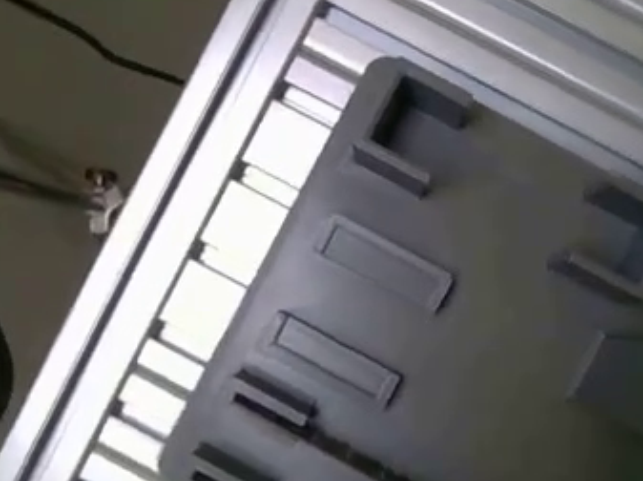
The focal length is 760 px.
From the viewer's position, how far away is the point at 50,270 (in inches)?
46.06

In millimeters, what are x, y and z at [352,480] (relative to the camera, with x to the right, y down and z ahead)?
(13, 103, 316)

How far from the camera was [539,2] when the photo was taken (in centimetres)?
33.3

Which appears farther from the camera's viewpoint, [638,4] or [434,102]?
[638,4]

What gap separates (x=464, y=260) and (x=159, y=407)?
14.9 centimetres

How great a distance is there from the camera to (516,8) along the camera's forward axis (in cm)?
33.4

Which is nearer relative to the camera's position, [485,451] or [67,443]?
[485,451]

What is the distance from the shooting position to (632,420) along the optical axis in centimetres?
23.2

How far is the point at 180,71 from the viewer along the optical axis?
1165 millimetres

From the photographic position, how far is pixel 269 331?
0.32m

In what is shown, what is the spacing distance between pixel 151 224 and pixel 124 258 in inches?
0.76

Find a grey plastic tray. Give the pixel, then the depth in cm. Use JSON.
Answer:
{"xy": [502, 354], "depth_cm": 31.5}

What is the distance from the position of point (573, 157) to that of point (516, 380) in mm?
98

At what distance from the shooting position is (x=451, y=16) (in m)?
0.34

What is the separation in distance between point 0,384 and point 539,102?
1036 millimetres

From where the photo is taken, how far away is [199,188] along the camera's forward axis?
33.9cm

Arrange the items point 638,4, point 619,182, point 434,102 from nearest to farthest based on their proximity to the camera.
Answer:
point 619,182, point 434,102, point 638,4

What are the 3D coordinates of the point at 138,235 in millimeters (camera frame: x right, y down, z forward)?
(-81, -2, 338)
